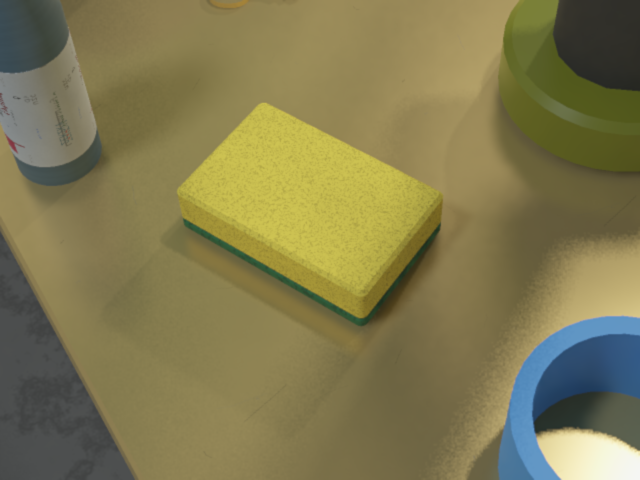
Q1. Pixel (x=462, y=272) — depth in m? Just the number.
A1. 0.536

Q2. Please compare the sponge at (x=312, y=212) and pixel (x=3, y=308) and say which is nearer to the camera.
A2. sponge at (x=312, y=212)

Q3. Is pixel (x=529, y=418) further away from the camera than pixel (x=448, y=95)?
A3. no

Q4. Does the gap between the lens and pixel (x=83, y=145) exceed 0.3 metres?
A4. yes

